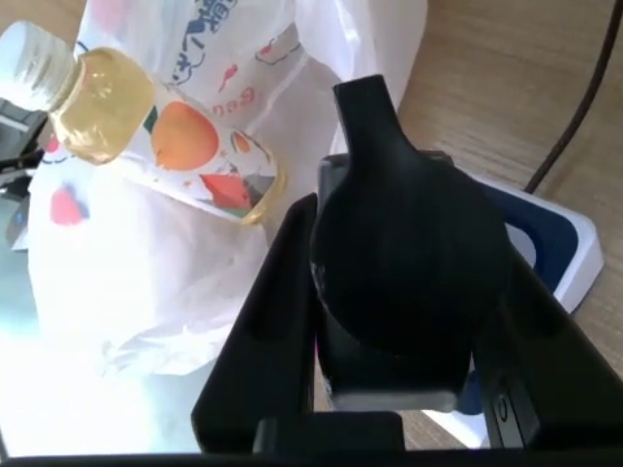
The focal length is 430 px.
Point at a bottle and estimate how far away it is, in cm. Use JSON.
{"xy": [130, 125], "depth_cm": 23.2}
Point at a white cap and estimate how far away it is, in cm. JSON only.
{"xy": [29, 69], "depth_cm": 20.1}
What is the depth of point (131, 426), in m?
1.37
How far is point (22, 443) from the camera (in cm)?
159.8
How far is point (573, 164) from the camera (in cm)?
21.4
